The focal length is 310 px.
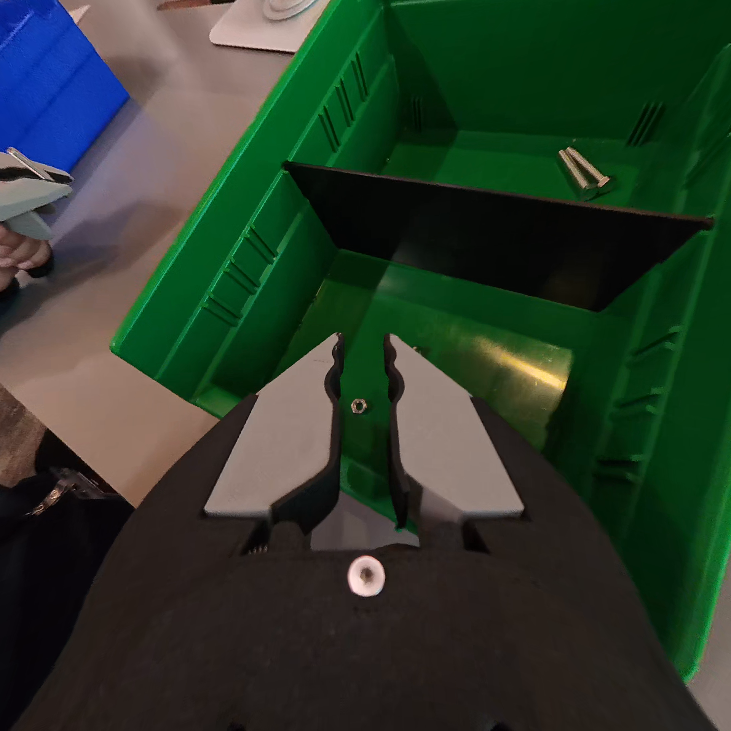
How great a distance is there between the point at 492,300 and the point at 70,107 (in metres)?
0.575

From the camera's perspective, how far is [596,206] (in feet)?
0.401

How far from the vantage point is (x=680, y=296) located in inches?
4.38

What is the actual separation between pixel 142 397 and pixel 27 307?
232 mm

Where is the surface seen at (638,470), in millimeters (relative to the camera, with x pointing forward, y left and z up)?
(98, -87, -34)

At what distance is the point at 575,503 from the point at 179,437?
25.8 cm

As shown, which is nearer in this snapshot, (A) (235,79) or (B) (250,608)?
(B) (250,608)

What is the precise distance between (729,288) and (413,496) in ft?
0.376

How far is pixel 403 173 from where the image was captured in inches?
9.93

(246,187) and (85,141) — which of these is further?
(85,141)

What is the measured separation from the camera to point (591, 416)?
0.140 metres

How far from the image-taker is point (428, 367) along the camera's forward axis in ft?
0.357

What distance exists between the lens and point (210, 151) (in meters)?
0.344

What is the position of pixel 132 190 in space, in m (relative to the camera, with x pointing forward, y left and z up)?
(0.364, 0.276, 0.207)

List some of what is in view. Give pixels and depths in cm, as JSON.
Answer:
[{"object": "green bin", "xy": [253, 253], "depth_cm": 18.4}, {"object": "blue bin", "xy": [51, 87], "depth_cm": 36.9}, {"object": "small nut", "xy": [359, 406], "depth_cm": 20.4}, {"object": "black divider", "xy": [494, 233], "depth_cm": 15.8}]

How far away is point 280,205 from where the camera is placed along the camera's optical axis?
7.34 inches

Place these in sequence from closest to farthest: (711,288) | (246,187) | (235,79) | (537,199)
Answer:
(711,288), (537,199), (246,187), (235,79)

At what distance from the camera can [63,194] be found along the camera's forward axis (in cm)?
26.7
